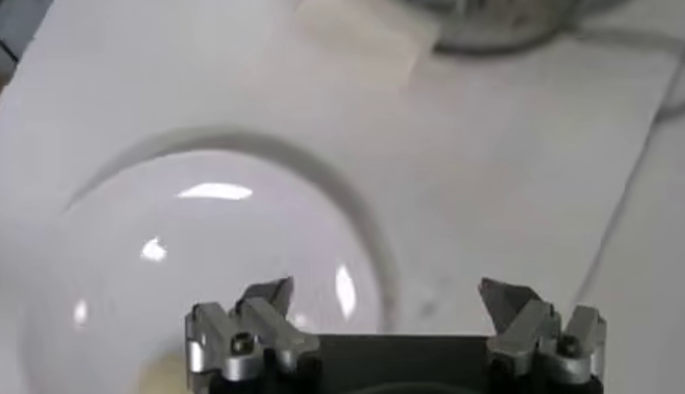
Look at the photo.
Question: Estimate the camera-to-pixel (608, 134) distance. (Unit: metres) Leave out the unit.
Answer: 0.519

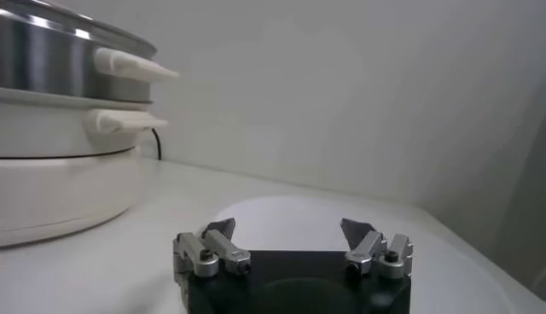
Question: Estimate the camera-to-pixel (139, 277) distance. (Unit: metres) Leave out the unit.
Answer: 0.253

